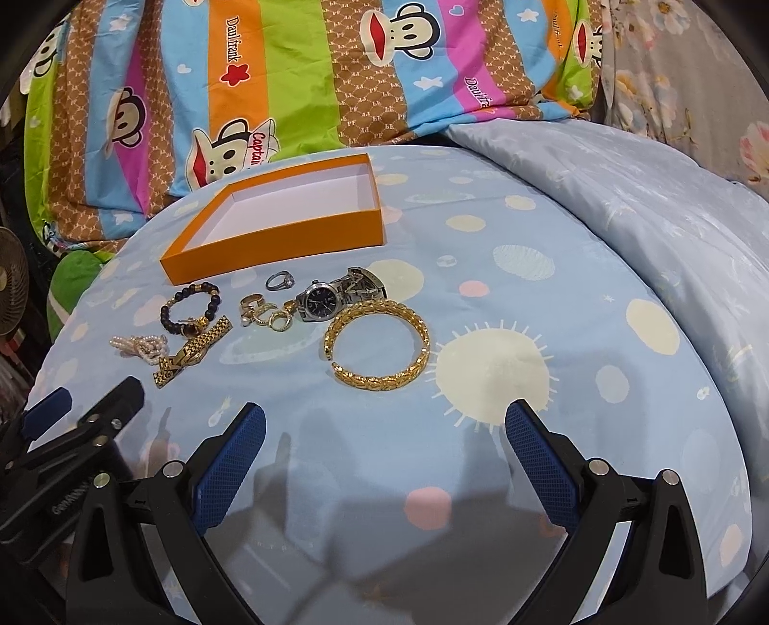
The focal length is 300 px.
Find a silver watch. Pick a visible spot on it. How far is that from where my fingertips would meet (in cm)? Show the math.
Where the fingertips would meet: pixel (389, 406), depth ≈ 12.9 cm
Silver watch: pixel (321, 300), depth ≈ 18.0 cm
Ahead = object depth − fingertip depth = 18.0 − 12.9 = 5.1 cm
Right of the fingertips ≈ -4.1 cm
Down from the fingertips ≈ -5.1 cm
Distance = √(ahead² + right² + down²) = √(5.1² + (-4.1)² + (-5.1)²) = 8.3 cm
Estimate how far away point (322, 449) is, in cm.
12.5
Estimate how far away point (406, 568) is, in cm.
8.6
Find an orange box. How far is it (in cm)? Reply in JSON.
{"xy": [318, 207], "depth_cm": 30.7}
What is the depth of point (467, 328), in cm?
16.5
